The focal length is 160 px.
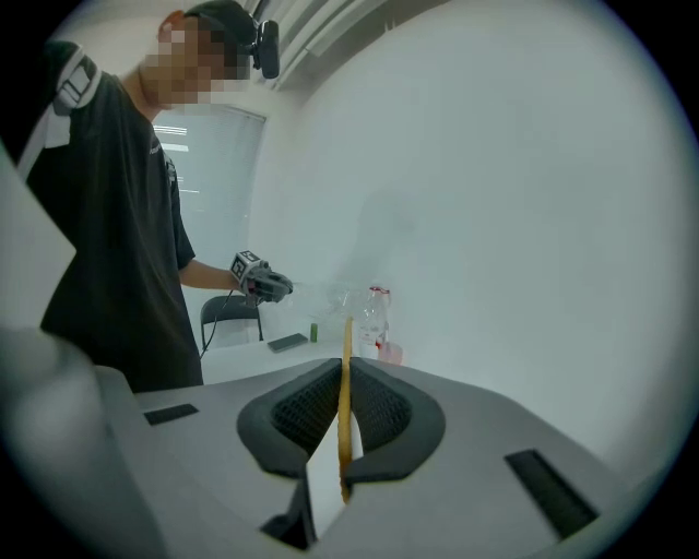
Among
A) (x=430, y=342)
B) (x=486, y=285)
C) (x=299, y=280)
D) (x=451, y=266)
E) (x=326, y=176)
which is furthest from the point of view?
(x=299, y=280)

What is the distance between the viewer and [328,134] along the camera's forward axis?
733mm

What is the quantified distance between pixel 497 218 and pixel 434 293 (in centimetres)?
25.8

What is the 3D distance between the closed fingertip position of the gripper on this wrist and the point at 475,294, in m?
0.416

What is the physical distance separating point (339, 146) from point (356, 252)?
1.825 feet

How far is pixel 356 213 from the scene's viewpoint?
2.121 feet

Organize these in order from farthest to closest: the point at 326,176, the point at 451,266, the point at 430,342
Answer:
1. the point at 326,176
2. the point at 430,342
3. the point at 451,266

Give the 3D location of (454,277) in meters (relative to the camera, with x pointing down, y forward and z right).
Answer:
(0.002, 0.396, 0.287)

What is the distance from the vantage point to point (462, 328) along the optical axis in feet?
1.249

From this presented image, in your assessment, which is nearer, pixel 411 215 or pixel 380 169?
pixel 411 215

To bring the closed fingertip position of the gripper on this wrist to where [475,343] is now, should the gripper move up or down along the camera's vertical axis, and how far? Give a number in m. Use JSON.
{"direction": "down", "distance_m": 0.121}

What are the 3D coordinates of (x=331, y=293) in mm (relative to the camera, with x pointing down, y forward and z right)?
(72, 743, -73)

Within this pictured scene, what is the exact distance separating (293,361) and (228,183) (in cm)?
136.4

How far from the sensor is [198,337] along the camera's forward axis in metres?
1.015

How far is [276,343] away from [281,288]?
363 mm

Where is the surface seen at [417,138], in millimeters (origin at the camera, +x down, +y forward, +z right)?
(-468, 432, 236)

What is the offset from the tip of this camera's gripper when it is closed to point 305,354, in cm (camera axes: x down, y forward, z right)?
(25.2, 50.1, -16.1)

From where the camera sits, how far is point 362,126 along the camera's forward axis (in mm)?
606

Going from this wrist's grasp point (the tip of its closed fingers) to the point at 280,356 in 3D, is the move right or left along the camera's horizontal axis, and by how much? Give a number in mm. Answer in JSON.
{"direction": "left", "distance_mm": 252}

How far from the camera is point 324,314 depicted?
0.792m

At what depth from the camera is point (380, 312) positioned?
1.847ft

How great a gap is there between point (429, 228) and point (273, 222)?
1028 mm

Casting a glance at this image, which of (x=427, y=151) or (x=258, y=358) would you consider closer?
(x=427, y=151)

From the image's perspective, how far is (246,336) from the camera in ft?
4.054

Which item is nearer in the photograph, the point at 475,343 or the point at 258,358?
the point at 475,343

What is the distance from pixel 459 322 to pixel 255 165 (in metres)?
1.672

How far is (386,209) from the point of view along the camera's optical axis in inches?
21.62
